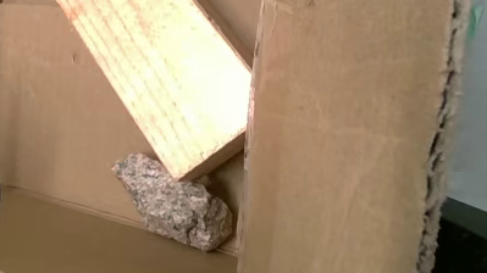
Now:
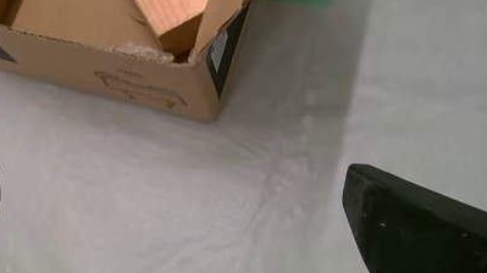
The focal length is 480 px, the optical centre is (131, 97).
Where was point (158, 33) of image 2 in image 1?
[173, 174]
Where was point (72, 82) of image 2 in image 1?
[74, 225]
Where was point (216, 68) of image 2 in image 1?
hidden
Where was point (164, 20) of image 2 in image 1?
[178, 152]
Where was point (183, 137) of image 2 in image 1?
out of view
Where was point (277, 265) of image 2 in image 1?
out of view
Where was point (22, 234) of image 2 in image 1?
out of view
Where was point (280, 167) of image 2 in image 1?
out of view
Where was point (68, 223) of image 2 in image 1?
out of view
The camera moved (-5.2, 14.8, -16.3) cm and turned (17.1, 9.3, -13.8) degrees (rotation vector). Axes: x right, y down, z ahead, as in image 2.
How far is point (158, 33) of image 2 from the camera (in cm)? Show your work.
Same point in image 1: (173, 174)
Lens distortion: small
With the camera's turn undone = (173, 174) rotated by (-17.1, -9.3, 13.8) degrees = (55, 332)
Shift in y = 332 - 33 = 299 px
Pixels from centre = 332 - 97 = 235 px
Depth = (focal length * move down - pixels from centre * move ahead) / shift = (480 * 14.8 - 235 * (-16.3)) / 299 = (7104 - (-3830.5)) / 299 = 10934.5 / 299 = 36.6 cm
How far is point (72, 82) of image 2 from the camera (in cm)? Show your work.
Same point in image 1: (74, 225)
Lens distortion: small
With the camera's turn undone = (74, 225) rotated by (-17.1, -9.3, 13.8) degrees = (-75, 373)
Shift in y = 373 - 82 = 291 px
Pixels from centre = 373 - 97 = 276 px
Depth = (focal length * move down - pixels from centre * move ahead) / shift = (480 * 14.8 - 276 * (-16.3)) / 291 = (7104 - (-4498.8)) / 291 = 11602.8 / 291 = 39.9 cm
